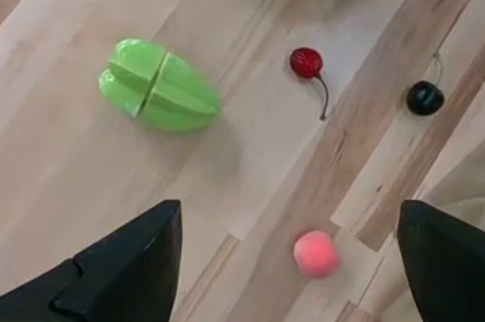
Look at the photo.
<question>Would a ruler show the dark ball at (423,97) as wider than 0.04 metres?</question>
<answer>No.</answer>
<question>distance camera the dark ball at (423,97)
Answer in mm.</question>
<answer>341 millimetres.</answer>
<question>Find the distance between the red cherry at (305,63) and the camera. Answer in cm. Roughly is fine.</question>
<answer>33 centimetres.</answer>
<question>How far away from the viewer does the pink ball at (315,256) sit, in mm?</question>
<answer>316 millimetres.</answer>
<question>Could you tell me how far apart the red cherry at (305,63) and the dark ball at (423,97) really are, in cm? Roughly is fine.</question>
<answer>9 centimetres.</answer>
